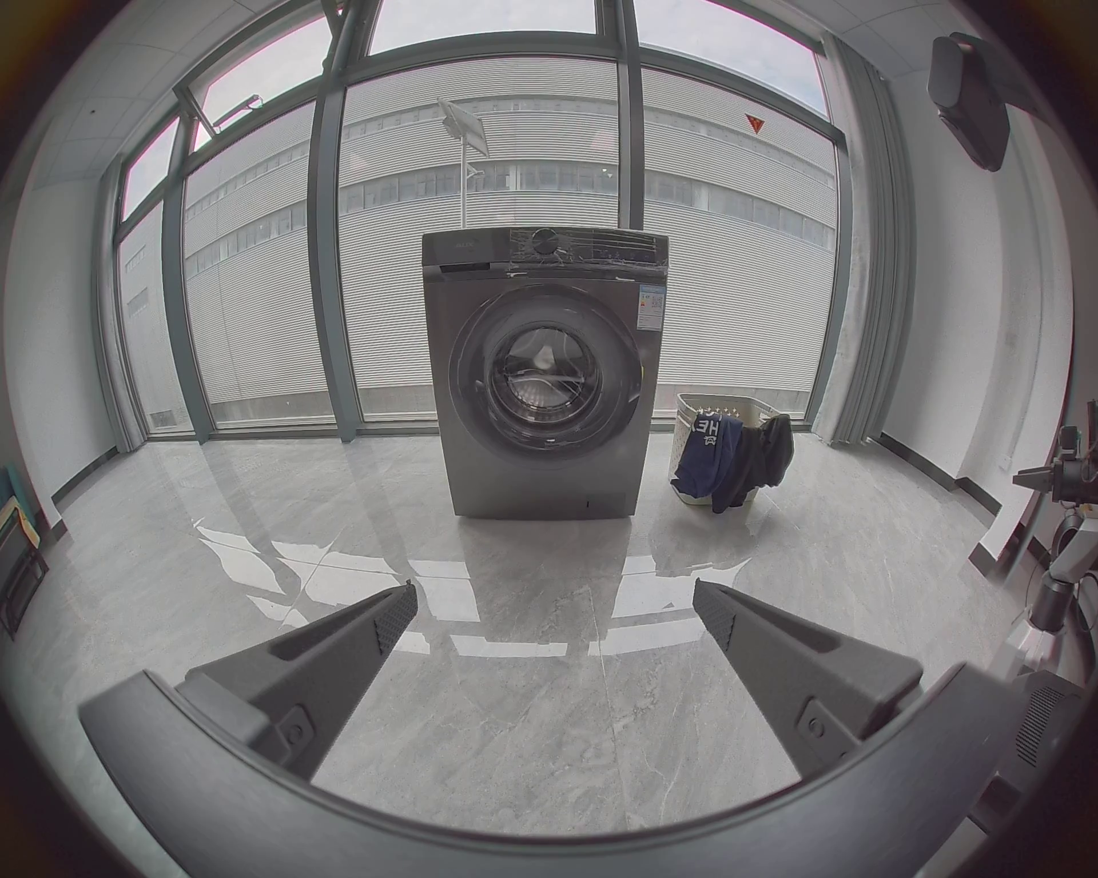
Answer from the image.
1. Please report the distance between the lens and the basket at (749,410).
1088 mm
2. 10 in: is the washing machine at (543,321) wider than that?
yes
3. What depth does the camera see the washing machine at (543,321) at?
688 mm
